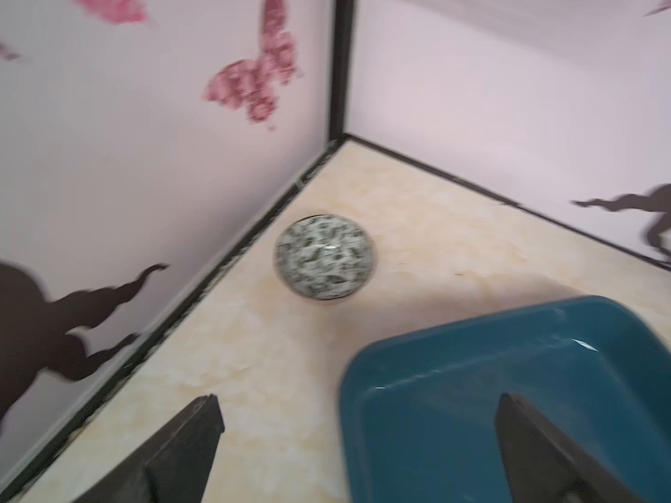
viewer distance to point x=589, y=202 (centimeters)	49.3
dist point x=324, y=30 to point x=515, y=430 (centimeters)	53.2
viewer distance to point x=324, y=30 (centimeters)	46.2
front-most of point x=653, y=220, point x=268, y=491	point x=268, y=491
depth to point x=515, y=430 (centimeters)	8.4
